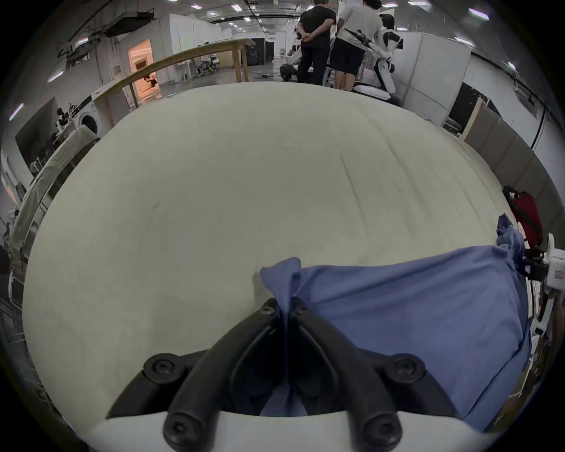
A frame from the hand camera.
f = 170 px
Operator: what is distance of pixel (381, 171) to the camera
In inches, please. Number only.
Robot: 7.9
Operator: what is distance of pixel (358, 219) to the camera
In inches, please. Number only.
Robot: 6.2
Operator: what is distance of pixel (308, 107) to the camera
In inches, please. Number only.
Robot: 13.0
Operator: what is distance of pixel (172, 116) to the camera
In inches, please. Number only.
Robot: 13.1
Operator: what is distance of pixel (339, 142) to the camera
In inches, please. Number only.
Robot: 9.3
